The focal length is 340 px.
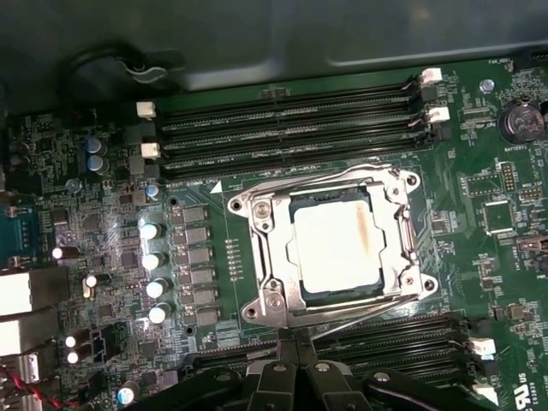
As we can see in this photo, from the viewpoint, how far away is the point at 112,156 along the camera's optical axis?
17.6 cm

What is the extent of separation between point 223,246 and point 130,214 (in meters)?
0.05

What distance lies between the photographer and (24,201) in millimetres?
172

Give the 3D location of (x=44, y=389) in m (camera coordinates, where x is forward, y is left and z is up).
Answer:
(0.155, 0.107, -0.083)

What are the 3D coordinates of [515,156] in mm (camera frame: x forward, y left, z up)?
(185, -133, 30)

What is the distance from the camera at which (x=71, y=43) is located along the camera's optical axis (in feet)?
0.43

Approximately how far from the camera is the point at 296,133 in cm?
18.0

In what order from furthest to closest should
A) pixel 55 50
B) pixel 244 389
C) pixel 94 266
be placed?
pixel 94 266 → pixel 55 50 → pixel 244 389

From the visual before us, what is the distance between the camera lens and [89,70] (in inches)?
5.86

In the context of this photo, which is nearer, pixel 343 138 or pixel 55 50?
pixel 55 50

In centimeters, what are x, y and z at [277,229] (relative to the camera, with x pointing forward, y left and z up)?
(17.0, -0.2, -1.0)

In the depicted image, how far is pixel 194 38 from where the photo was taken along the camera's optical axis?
14.2cm

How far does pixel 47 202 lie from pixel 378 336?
0.18 meters

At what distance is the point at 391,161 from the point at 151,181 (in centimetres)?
12.6

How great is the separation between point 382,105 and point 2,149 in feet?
0.64

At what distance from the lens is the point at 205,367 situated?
0.17m

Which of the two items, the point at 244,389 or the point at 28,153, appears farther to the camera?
the point at 28,153

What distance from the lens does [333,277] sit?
16.8 centimetres

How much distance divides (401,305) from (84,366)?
0.16m

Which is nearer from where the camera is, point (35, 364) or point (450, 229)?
point (35, 364)

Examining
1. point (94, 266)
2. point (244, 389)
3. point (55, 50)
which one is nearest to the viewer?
point (244, 389)

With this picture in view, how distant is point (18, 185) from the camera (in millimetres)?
158

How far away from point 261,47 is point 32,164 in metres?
0.13
